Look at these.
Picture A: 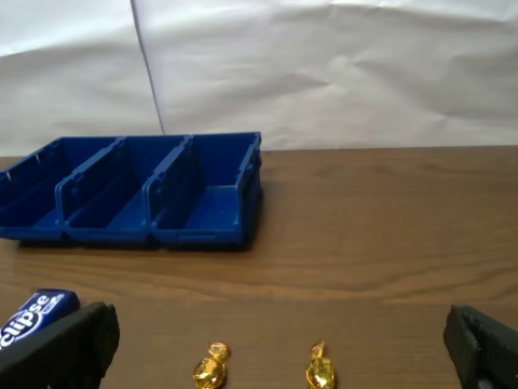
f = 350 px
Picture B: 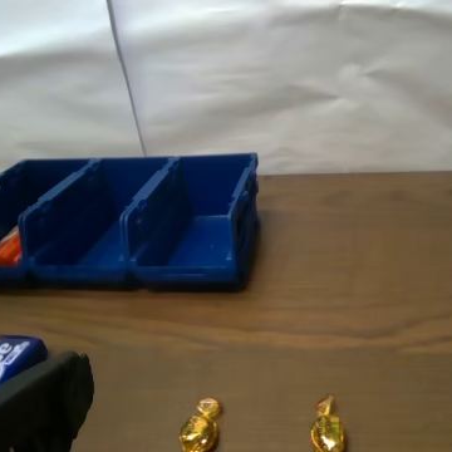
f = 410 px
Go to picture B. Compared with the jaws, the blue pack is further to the left in the image.
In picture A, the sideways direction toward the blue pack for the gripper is left.
